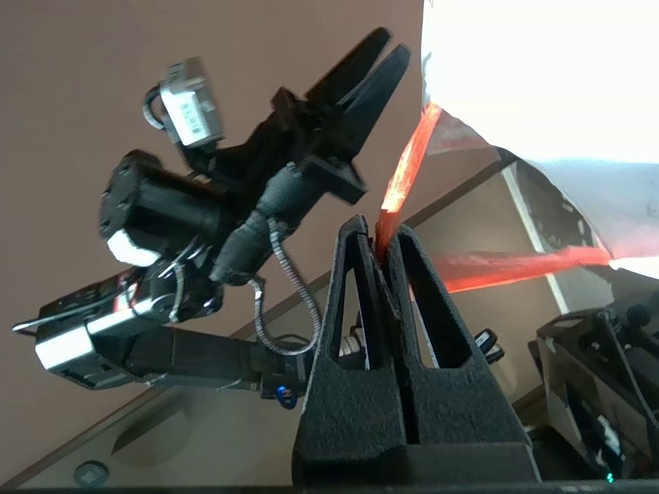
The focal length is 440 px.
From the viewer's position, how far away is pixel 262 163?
0.320m

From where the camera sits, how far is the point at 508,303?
1097 mm

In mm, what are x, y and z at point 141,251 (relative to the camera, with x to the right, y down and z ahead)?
(-131, 3, 315)

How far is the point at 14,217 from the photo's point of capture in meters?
0.756

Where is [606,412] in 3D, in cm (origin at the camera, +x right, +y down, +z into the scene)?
(32.4, 19.4, 50.3)

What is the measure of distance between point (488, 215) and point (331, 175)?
0.795m

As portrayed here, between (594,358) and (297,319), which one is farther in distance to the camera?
(297,319)

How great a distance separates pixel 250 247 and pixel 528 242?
0.896 meters

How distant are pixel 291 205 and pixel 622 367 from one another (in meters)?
0.390

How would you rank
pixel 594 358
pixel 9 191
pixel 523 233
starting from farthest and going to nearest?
pixel 523 233 > pixel 9 191 > pixel 594 358

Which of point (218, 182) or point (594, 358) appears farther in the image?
point (594, 358)

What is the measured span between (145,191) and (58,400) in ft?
2.416

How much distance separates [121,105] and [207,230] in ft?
1.893

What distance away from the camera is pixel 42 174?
759mm

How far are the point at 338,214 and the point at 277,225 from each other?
60.0 centimetres

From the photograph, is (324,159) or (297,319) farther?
(297,319)

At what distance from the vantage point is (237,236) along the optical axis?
34.1 centimetres

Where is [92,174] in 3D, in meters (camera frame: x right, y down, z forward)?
(-0.412, -0.126, 0.782)

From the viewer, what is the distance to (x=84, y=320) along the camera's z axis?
0.400 m

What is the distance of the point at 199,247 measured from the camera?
0.342m

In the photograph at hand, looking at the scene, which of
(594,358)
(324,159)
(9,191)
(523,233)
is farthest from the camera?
(523,233)

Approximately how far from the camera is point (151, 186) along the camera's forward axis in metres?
0.308

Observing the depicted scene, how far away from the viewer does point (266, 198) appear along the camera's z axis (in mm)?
326
